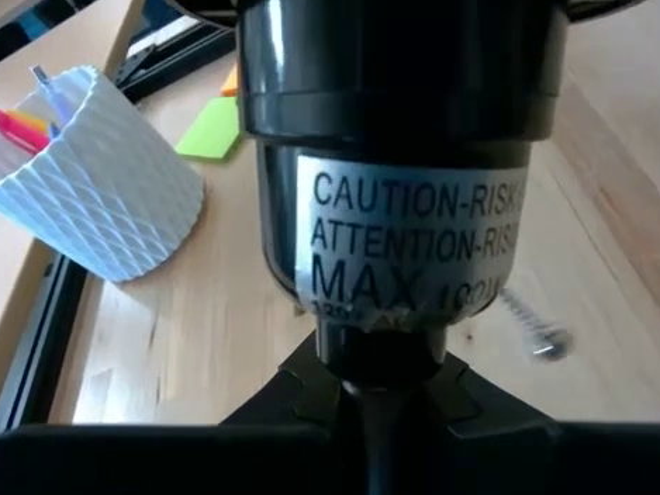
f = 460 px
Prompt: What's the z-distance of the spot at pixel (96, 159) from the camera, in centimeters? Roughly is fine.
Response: It's roughly 29 cm from the lens.

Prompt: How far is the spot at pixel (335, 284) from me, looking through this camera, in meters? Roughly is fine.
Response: 0.07 m or so.

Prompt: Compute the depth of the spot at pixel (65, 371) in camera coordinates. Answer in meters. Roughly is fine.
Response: About 0.34 m from the camera.

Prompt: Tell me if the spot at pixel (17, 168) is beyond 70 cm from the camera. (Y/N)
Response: N.

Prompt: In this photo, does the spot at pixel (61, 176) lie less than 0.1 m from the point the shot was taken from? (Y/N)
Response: N.

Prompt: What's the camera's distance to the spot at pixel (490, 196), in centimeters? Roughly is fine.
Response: It's roughly 6 cm from the lens.

